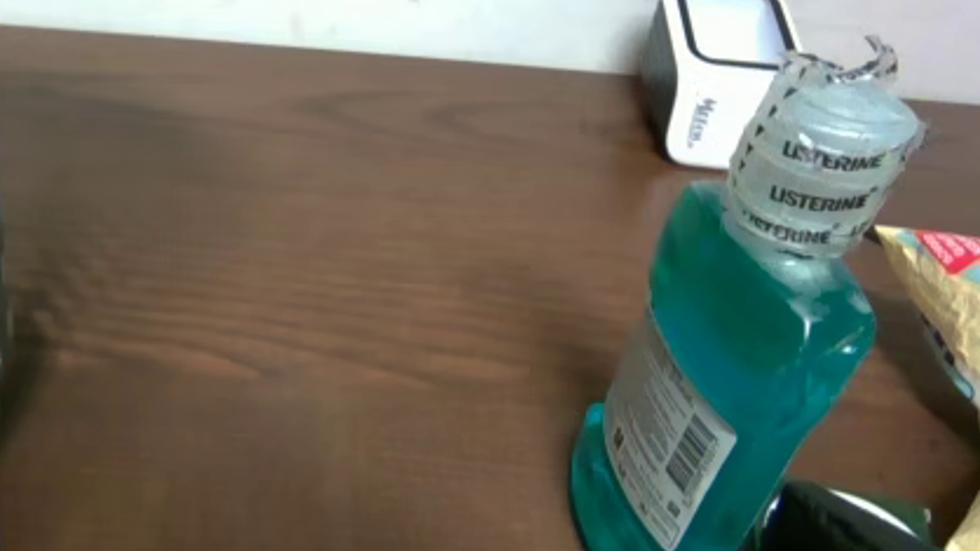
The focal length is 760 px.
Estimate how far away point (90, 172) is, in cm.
42.9
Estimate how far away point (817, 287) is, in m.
0.176
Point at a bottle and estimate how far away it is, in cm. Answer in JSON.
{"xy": [746, 350], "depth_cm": 18.6}
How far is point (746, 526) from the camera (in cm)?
21.6
